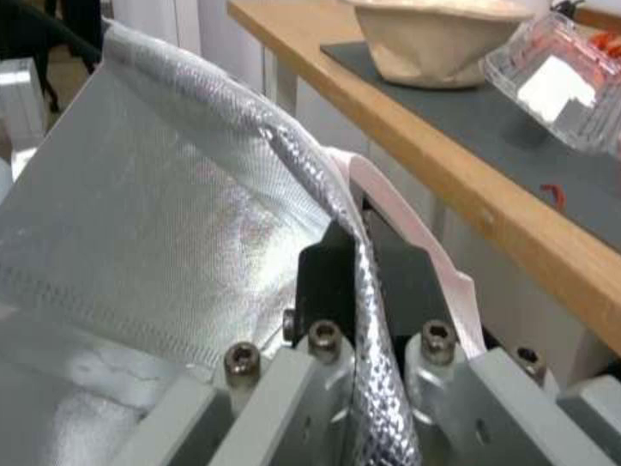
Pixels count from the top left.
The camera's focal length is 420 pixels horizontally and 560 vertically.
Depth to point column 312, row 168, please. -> approx. 136 millimetres
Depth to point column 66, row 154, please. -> approx. 172 millimetres
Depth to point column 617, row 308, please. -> approx. 202 millimetres
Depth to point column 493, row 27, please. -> approx. 383 millimetres
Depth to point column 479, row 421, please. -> approx. 81 millimetres
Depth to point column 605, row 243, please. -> approx. 232 millimetres
